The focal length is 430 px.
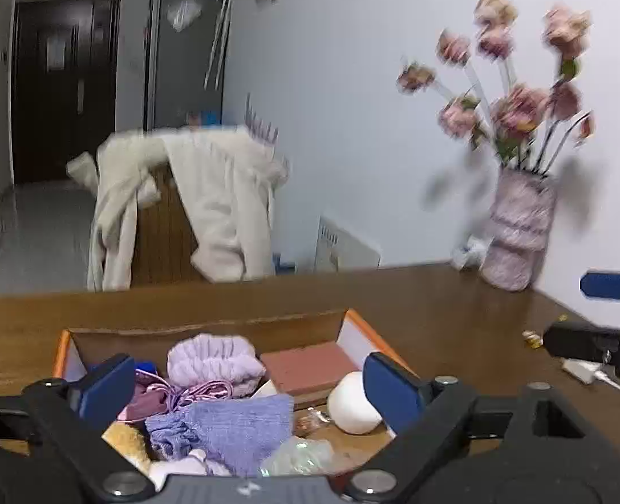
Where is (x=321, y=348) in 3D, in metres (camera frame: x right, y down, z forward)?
(0.015, 0.112, 0.492)

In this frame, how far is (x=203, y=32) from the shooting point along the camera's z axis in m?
2.639

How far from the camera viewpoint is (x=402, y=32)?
1154mm

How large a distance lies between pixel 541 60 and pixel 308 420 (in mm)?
840

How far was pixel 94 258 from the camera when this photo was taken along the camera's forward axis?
106.0 centimetres

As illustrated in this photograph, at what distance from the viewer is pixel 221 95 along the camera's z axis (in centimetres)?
287.7

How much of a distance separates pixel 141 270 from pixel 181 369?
788mm

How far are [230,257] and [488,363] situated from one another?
78.4cm

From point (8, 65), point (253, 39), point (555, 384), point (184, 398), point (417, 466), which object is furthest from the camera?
point (8, 65)

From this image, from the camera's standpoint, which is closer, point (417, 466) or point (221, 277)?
point (417, 466)

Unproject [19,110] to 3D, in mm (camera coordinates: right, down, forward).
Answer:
(-2995, -1523, 3539)

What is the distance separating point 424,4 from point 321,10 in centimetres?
65.5

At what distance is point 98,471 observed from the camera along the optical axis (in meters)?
0.058

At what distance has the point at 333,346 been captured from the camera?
1.635ft

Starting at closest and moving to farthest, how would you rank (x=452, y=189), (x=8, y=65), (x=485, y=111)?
1. (x=485, y=111)
2. (x=452, y=189)
3. (x=8, y=65)

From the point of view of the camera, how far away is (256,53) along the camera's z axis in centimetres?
225.1

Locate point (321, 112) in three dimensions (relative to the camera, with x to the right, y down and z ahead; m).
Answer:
(0.057, -0.560, 1.655)

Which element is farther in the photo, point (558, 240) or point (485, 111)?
point (485, 111)

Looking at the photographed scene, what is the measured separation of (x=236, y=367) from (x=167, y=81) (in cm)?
274.2

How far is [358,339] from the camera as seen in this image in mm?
479

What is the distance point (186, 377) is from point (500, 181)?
2.238 ft

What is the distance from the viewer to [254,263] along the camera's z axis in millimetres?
1183

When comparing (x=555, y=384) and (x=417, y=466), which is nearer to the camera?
(x=417, y=466)
